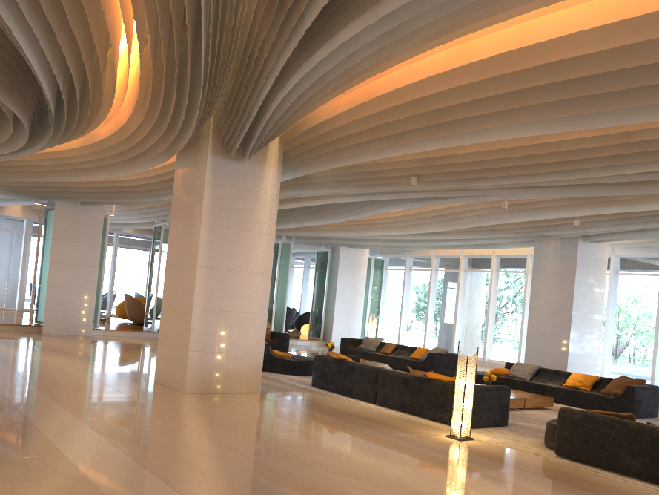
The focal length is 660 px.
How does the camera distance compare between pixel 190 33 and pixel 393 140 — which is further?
pixel 393 140

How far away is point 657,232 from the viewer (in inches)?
507

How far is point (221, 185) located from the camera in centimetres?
1001

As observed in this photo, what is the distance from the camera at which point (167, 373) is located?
10.2m

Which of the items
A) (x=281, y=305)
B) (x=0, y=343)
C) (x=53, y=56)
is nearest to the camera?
(x=53, y=56)

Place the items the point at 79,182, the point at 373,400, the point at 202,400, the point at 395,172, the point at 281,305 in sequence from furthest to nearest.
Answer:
1. the point at 281,305
2. the point at 79,182
3. the point at 395,172
4. the point at 373,400
5. the point at 202,400

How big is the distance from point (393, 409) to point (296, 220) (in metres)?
8.97

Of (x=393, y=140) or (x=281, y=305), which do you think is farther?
(x=281, y=305)

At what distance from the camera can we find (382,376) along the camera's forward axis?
995cm

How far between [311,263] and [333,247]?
6.11 metres

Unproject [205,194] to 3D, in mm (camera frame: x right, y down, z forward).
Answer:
(-1813, -765, 9868)

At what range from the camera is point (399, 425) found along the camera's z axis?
848 centimetres

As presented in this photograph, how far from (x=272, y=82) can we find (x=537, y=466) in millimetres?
4745

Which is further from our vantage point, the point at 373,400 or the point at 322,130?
the point at 373,400

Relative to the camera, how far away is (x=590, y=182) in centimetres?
897

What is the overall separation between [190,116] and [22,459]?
4957 millimetres

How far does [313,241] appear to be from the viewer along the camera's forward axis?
73.4 ft

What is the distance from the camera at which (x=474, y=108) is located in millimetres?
7112

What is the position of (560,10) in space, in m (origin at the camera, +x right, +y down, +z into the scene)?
(1.94, -1.98, 5.57)

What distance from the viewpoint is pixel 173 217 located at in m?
10.7

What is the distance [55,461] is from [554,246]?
12811mm

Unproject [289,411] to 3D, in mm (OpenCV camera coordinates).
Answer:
(-547, 2229, 8855)

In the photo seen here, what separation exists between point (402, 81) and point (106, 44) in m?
3.47
